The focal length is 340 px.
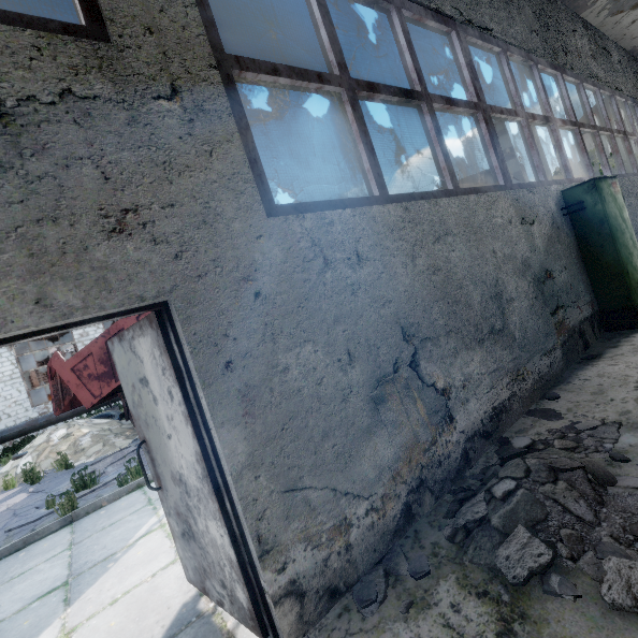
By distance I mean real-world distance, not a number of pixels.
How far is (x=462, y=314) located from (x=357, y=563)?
2440mm

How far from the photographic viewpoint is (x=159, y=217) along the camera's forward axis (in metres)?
2.04

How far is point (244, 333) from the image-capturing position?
222 cm

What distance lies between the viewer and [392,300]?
9.97ft

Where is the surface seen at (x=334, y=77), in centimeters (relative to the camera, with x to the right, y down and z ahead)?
(15, -225, 316)

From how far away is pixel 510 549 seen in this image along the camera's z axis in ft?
6.85

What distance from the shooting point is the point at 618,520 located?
2.17m

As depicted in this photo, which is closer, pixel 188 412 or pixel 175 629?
pixel 188 412

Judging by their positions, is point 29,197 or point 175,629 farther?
point 175,629

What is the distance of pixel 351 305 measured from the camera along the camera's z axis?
2.77 m

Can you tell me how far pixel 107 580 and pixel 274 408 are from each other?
3.12 meters

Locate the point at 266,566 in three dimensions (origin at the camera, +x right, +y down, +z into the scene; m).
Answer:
(-0.31, 1.47, 2.07)

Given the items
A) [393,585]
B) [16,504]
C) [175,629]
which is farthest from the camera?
[16,504]

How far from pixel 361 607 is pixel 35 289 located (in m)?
2.59

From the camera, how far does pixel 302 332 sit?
247 centimetres

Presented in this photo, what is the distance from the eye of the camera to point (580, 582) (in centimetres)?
190

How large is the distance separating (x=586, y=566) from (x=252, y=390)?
2154 millimetres

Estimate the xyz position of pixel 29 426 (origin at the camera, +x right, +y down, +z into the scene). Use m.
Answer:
(-13.34, 4.96, 15.99)

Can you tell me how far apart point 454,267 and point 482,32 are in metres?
4.26

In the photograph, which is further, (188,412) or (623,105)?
(623,105)

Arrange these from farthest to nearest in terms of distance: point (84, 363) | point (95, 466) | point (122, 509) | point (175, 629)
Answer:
point (84, 363), point (95, 466), point (122, 509), point (175, 629)

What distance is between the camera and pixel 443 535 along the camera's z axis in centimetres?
255

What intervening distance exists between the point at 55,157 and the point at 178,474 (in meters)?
2.13
